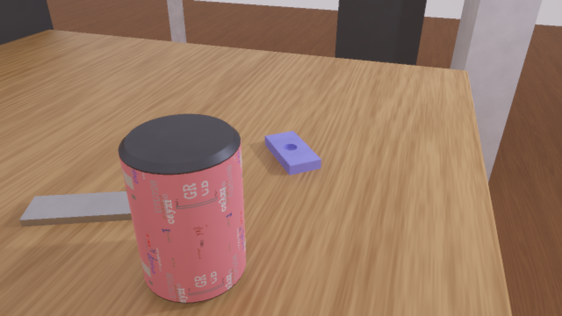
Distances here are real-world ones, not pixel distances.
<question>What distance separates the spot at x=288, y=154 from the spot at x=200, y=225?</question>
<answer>Approx. 0.202m.</answer>
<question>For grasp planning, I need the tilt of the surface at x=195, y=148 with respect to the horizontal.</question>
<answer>Approx. 0 degrees.</answer>
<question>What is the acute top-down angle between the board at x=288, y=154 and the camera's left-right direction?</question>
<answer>Approx. 67 degrees.</answer>
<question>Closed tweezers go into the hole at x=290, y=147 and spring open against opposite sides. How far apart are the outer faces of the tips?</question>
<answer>Approx. 0.015m.</answer>
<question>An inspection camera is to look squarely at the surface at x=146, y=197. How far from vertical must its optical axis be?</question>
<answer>Approx. 90 degrees.</answer>
